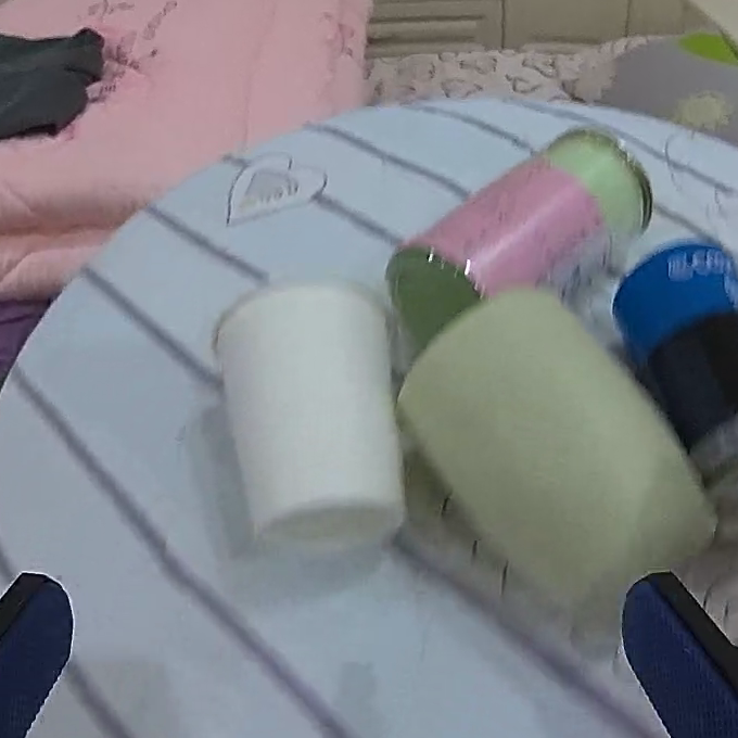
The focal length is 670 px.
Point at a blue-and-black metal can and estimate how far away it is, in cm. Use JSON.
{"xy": [697, 335], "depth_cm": 22.4}
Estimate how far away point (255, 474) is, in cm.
21.7
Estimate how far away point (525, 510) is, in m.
0.195
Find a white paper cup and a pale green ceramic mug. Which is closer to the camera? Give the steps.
White paper cup: pixel (305, 355), depth ≈ 22.7 cm
Pale green ceramic mug: pixel (541, 433), depth ≈ 19.6 cm
Depths: 19.6 < 22.7
Closer: pale green ceramic mug
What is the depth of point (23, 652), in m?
0.089
